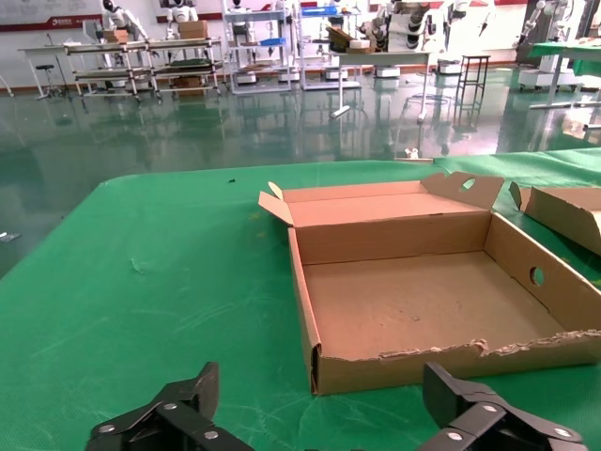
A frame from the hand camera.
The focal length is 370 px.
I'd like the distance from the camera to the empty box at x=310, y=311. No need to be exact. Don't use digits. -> twenty-nine centimetres
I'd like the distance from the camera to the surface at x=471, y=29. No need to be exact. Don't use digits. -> four hundred forty-two centimetres
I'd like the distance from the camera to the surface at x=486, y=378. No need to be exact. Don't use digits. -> twenty-nine centimetres
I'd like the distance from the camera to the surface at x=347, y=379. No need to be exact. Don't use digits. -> twenty-eight centimetres
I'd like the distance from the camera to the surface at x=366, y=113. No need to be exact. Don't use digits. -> three hundred eighty-two centimetres
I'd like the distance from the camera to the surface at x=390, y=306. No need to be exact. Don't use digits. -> thirty-eight centimetres
